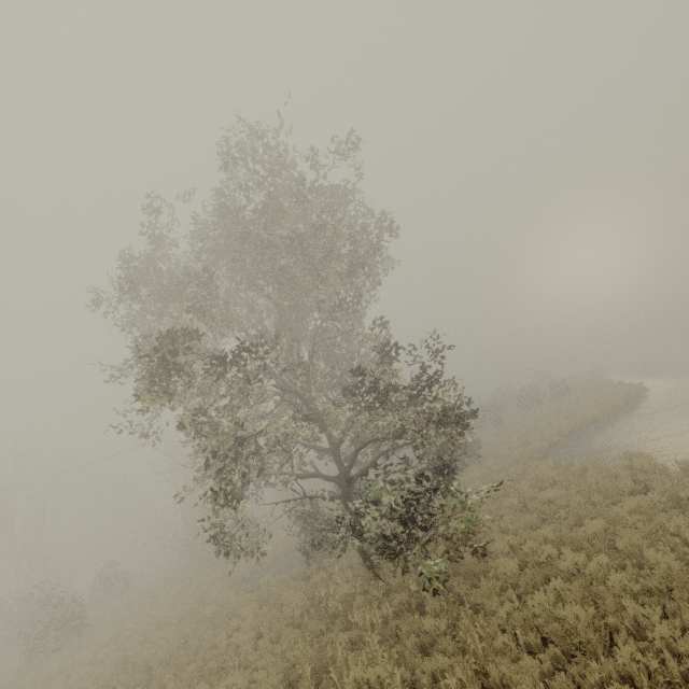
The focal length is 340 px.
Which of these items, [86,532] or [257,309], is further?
[86,532]

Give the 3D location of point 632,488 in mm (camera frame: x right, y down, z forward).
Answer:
(9110, 4547, 10898)

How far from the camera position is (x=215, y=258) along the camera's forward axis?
1188 cm

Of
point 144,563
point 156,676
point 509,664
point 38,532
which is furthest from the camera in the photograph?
point 144,563

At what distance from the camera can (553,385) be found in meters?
33.7

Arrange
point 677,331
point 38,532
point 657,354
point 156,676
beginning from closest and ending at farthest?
point 156,676 → point 38,532 → point 657,354 → point 677,331

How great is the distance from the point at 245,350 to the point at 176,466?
23226 millimetres

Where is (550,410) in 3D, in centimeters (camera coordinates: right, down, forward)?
(1724, 554, 2881)

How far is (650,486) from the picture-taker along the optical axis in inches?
418

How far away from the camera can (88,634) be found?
62.0 feet

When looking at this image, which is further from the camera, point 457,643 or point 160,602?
point 160,602

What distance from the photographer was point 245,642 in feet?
35.7

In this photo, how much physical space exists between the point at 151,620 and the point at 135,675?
5.91 m

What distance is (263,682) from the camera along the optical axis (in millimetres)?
8633

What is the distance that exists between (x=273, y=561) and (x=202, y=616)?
253 inches

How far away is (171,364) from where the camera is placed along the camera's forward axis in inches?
300

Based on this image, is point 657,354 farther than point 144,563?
Yes

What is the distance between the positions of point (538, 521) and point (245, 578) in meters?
16.0

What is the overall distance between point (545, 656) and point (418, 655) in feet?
8.11

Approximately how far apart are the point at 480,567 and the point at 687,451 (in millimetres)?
9187

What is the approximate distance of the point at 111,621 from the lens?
20.1 m

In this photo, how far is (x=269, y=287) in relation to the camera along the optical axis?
11.0 m
